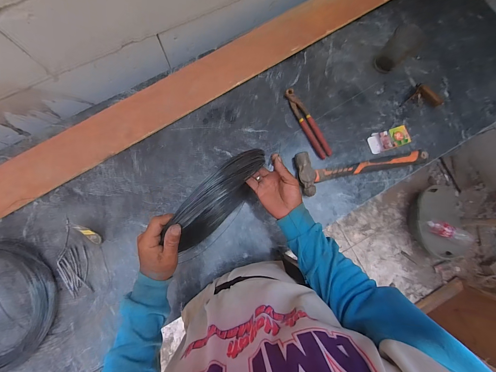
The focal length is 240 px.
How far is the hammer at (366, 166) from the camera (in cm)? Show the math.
Edge pixels: (301, 188), (426, 151)
True size across the line of sight: about 36.2 cm
Size in the image = sqrt((426 - 301)^2 + (188 - 151)^2) = 130 px
Distance = focal length * true size / size in the image = 240 * 36.2 / 130 = 66.8 cm
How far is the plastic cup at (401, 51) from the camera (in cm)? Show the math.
Edge pixels: (416, 25), (382, 72)
True size across the line of sight: about 16.5 cm
Size in the image = sqrt((416 - 382)^2 + (72 - 25)^2) = 58 px
Distance = focal length * true size / size in the image = 240 * 16.5 / 58 = 68.3 cm
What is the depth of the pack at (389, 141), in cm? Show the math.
Edge pixels: (368, 145), (408, 132)
True size across the line of sight: about 12.1 cm
Size in the image = sqrt((408 - 368)^2 + (145 - 132)^2) = 42 px
Distance = focal length * true size / size in the image = 240 * 12.1 / 42 = 69.1 cm
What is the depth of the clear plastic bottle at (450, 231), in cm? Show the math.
Edge pixels: (427, 225), (472, 238)
True size across the line of sight: about 28.6 cm
Size in the image = sqrt((472 - 427)^2 + (238 - 225)^2) = 47 px
Distance = focal length * true size / size in the image = 240 * 28.6 / 47 = 146.0 cm
